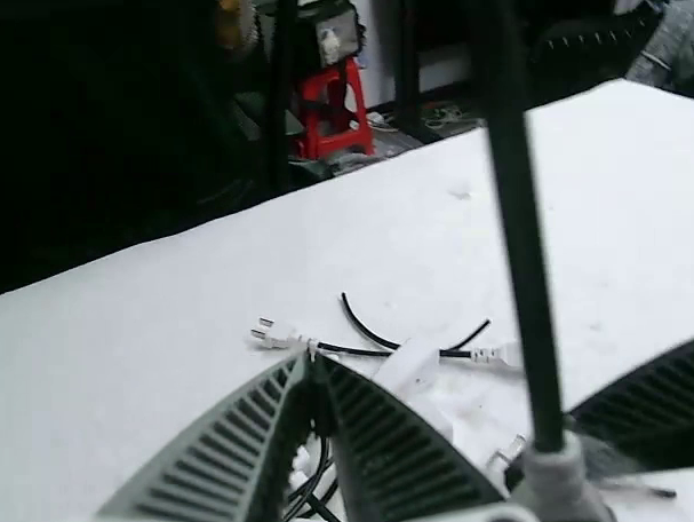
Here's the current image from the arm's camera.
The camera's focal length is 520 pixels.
* **depth reading for the spot at column 550, row 199:** 50 cm
* **the spot at column 61, row 287 distance from viewpoint:** 47 cm
* **distance from the spot at column 454, row 339 to the spot at column 550, row 199:** 21 cm
* **the spot at column 565, row 263 ↔ the spot at column 61, row 287 distance:** 44 cm
